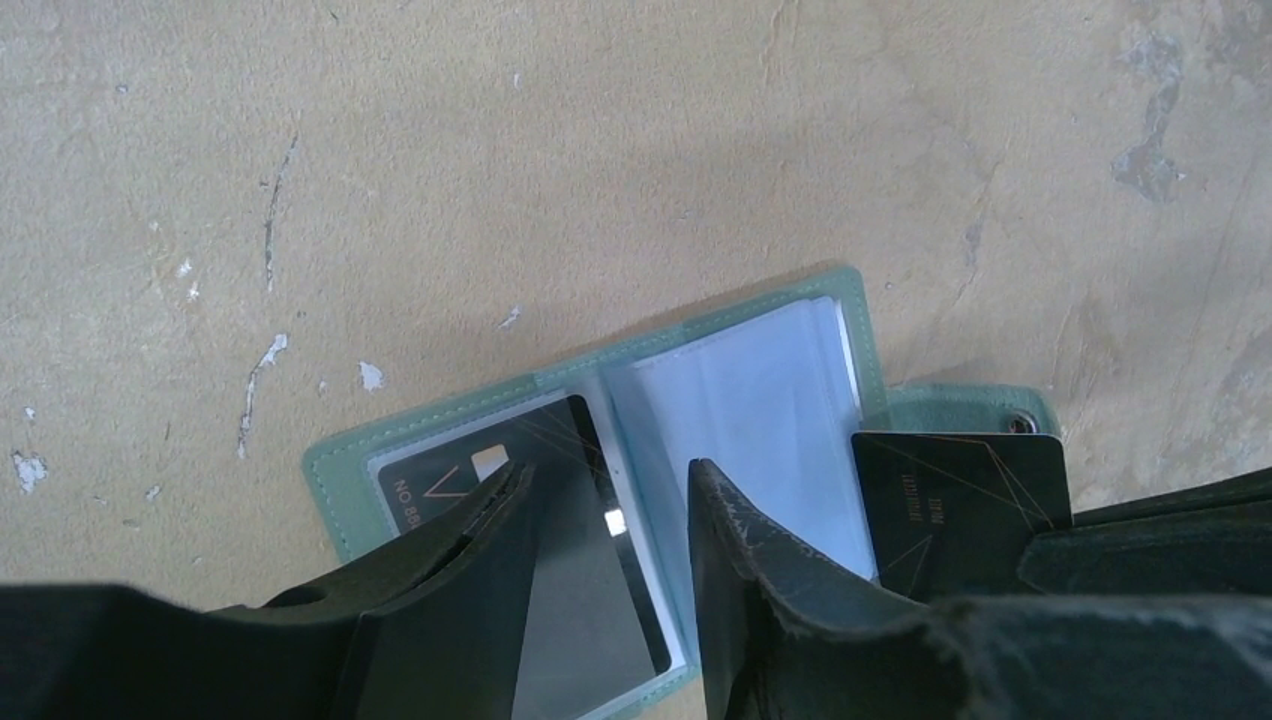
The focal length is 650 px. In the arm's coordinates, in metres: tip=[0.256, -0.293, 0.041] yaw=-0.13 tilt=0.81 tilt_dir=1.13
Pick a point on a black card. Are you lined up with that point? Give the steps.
Black card: pixel (960, 503)
Spot straight below the gripper: (589, 455)
Offset right in the picture ≈ 0.096 m
Offset up in the picture ≈ -0.013 m
Picture right, in the arm's axes = (cos(yaw), sin(yaw)) = (cos(-0.13), sin(-0.13)) = (0.992, -0.130)
Picture up, in the arm's axes = (-sin(yaw), cos(yaw)) = (0.130, 0.992)
Move = offset right × picture right + offset up × picture up = 0.096 × (0.992, -0.130) + (-0.013) × (0.130, 0.992) = (0.094, -0.025) m
New position = tip + move = (0.256, -0.293) + (0.094, -0.025) = (0.350, -0.318) m
Length of the move = √(0.094² + (-0.025)²) = 0.097 m
Lined up (within 0.02 m)? 0.097 ≥ 0.02, so no
